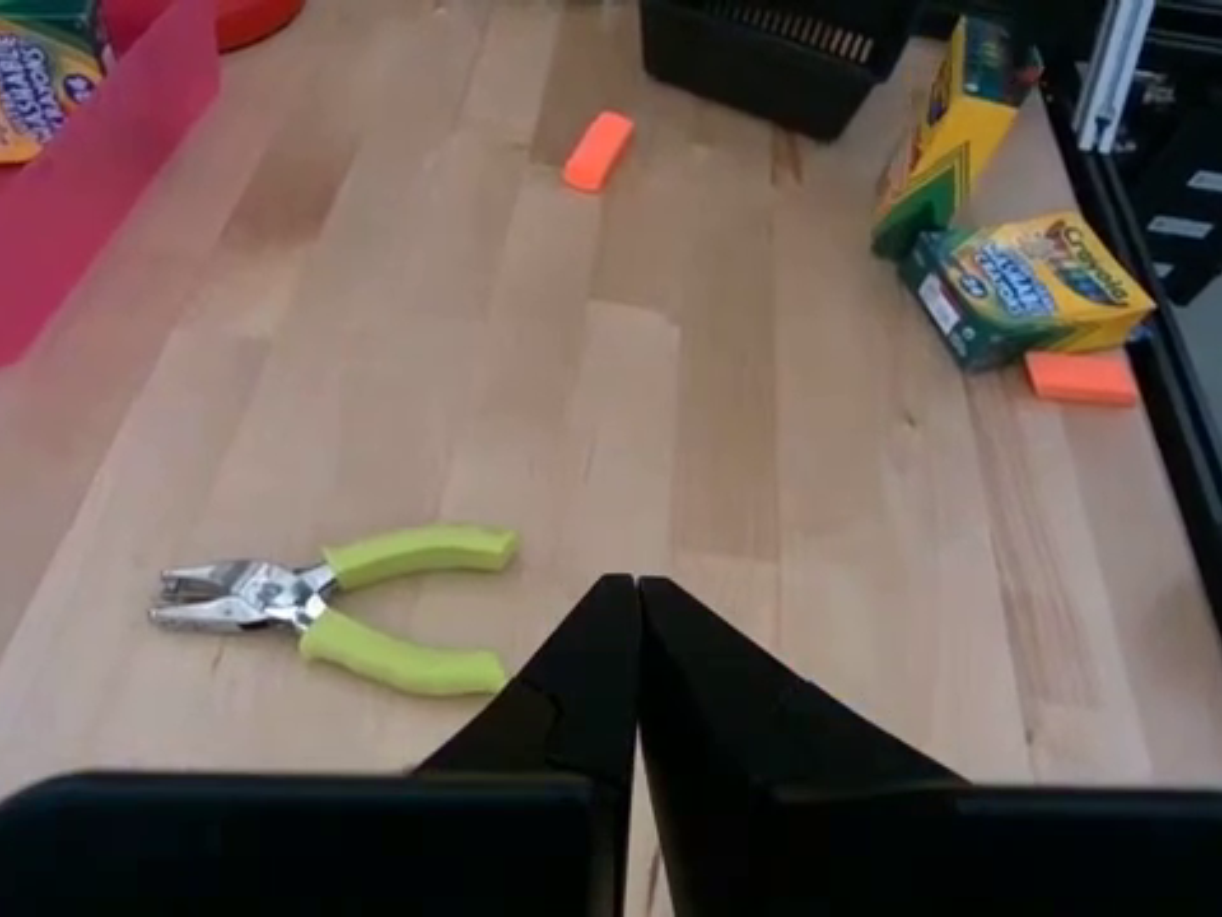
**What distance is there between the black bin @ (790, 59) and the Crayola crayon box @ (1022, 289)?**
approx 0.186 m

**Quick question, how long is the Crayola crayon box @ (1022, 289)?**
About 0.106 m.

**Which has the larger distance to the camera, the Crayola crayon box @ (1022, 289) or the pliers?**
The more distant is the Crayola crayon box.

